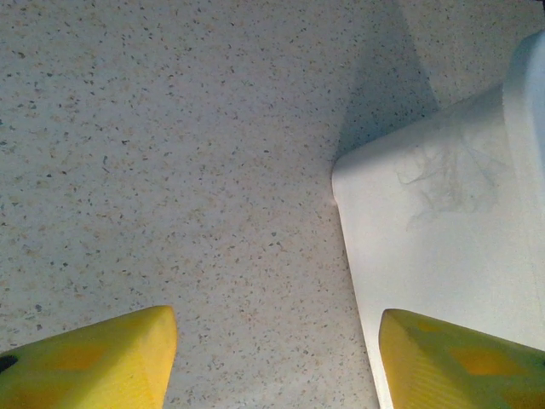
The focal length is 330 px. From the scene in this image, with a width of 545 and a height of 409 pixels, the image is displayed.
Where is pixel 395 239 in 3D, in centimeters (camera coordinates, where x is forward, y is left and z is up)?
(23.3, -8.7, -2.5)

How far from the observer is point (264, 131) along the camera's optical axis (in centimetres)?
28.0

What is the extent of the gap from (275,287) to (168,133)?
14.8 centimetres

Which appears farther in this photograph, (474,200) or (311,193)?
(311,193)

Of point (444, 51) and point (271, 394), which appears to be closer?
point (271, 394)

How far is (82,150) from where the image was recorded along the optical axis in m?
0.22

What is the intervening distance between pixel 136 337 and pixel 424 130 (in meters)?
0.19

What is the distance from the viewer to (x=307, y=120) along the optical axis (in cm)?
29.9

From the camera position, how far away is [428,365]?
65mm

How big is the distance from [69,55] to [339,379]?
1.091 ft

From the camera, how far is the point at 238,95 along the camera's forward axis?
0.27 metres

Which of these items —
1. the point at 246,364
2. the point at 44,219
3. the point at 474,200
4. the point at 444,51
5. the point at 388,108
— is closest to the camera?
the point at 474,200

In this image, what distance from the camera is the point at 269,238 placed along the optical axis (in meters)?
0.28

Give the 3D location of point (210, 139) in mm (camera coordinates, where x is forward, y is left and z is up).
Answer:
(260, 48, 51)

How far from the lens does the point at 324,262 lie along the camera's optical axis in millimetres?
296

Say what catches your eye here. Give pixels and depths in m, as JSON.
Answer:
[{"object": "white translucent plastic bin", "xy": [443, 256], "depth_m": 0.196}, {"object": "beige speckled countertop", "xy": [170, 170], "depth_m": 0.246}]

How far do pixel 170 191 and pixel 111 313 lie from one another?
92mm

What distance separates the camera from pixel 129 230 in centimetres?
23.1
